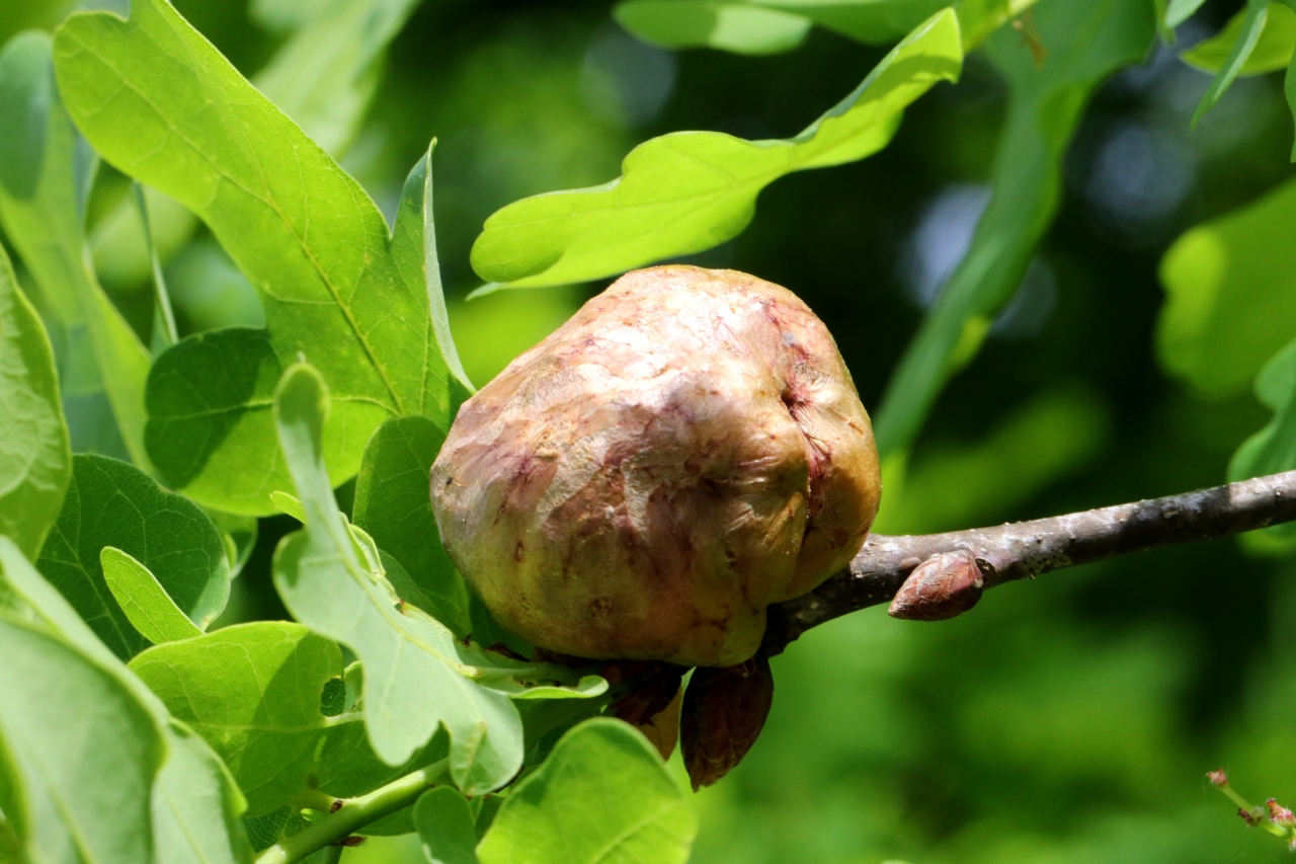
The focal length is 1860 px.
Q: Tell me how long the brown bud scale at [723, 717] is, end to end. No need to be exact.
A: 10 millimetres
Q: How wide is the brown bud scale at [723, 717] from the gripper's point of view? No need to be exact.
A: 6 millimetres
Q: i need the depth for the brown bud scale at [723, 717]
No need to be exact.
A: 129 millimetres
